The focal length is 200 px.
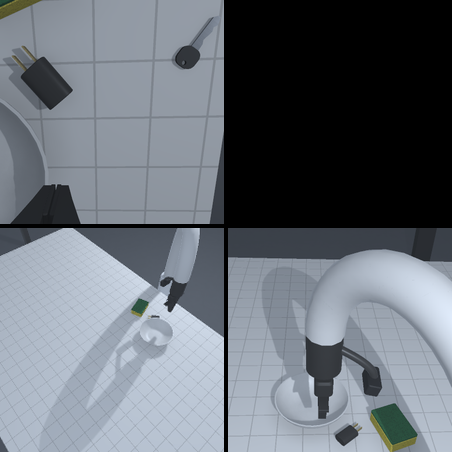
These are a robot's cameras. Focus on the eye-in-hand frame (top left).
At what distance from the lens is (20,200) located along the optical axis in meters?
0.20

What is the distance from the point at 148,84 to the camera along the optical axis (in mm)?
202

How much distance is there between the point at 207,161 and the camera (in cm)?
22.9

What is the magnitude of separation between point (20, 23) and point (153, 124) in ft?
0.53

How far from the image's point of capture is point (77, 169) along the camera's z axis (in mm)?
219

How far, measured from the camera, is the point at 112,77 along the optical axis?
7.76 inches

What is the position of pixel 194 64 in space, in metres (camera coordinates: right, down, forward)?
(0.074, -0.043, 0.198)

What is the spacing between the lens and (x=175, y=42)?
0.639ft

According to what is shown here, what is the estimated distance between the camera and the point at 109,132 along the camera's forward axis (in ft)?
0.69

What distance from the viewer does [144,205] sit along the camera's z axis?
238 millimetres

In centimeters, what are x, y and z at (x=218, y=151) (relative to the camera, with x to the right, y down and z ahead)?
(10.9, 4.1, 22.7)

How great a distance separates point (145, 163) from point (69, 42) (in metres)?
0.15

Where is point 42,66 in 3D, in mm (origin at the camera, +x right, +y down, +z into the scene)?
(-61, -39, 171)

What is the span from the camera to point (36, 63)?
170mm
